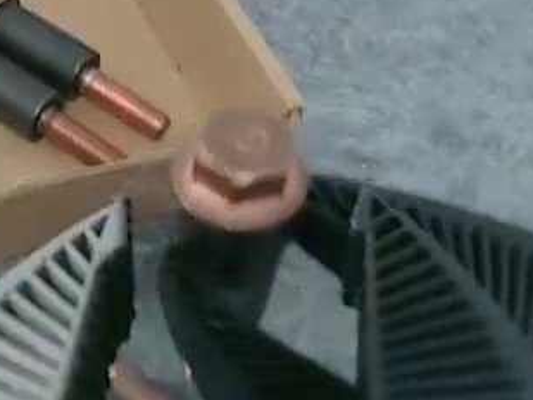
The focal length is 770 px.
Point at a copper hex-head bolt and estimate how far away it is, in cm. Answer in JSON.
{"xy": [14, 30], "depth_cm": 30.4}
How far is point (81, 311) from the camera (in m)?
0.10
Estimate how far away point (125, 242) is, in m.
0.12
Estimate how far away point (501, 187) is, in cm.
34.5
